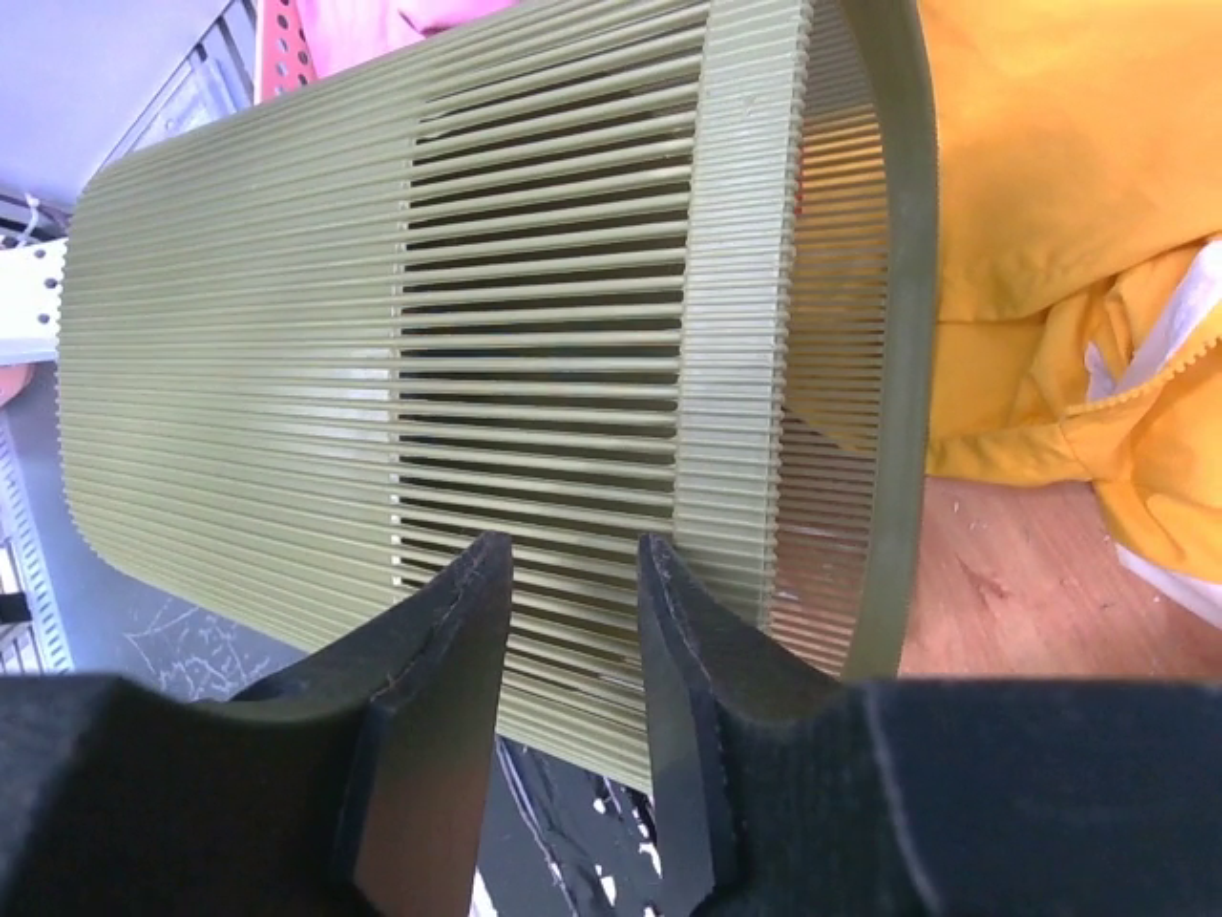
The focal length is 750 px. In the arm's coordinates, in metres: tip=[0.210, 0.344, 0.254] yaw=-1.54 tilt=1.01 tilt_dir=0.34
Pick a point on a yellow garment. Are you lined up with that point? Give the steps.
Yellow garment: at (1079, 106)
Spot straight below the gripper: (588, 549)
Gap right in the image: about 0.114 m
Gap up in the image: about 0.152 m
Image right, in the arm's axes = (cos(yaw), sin(yaw)) = (cos(-1.54), sin(-1.54)) = (0.031, -1.000)
Image up, in the arm's axes = (-sin(yaw), cos(yaw)) = (1.000, 0.031)
Move = gap right * image right + gap up * image up = 0.114 * (0.031, -1.000) + 0.152 * (1.000, 0.031) = (0.156, -0.109) m
New position = tip + move = (0.210, 0.344) + (0.156, -0.109) = (0.366, 0.235) m
Length of the move = sqrt(0.156^2 + (-0.109)^2) = 0.190 m
Lined up (within 0.02 m)? 0.190 >= 0.02, so no
